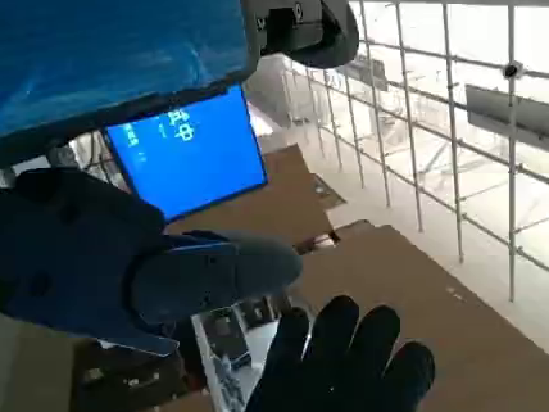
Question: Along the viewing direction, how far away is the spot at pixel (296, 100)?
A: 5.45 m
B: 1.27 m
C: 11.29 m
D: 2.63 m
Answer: A

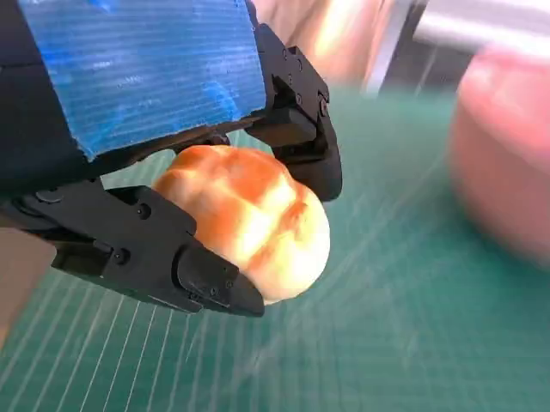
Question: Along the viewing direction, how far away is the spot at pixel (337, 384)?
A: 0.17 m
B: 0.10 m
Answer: A

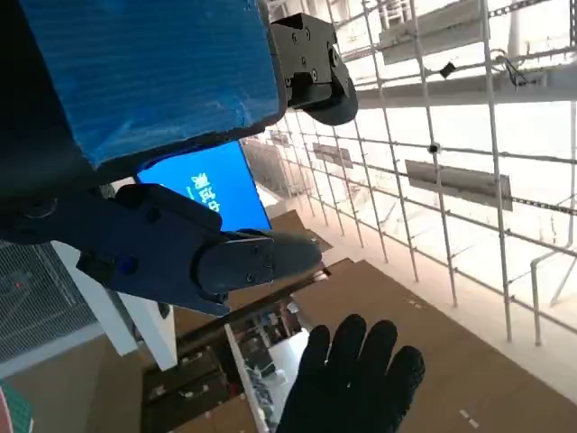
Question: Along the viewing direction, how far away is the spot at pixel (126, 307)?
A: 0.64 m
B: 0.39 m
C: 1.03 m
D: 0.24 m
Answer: C

